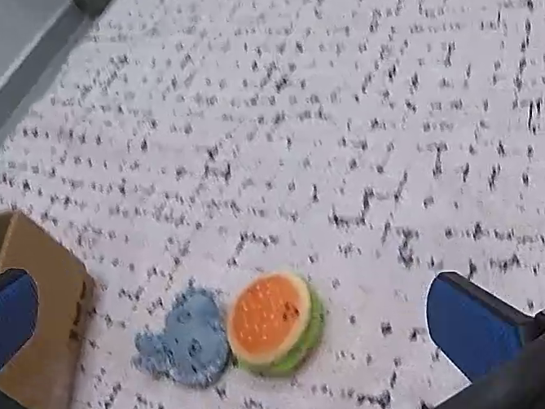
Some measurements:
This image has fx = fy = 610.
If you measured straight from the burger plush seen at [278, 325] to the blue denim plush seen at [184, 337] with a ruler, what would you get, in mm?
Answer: 68 mm
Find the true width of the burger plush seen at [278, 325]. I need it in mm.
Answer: 54 mm
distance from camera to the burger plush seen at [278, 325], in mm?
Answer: 313 mm
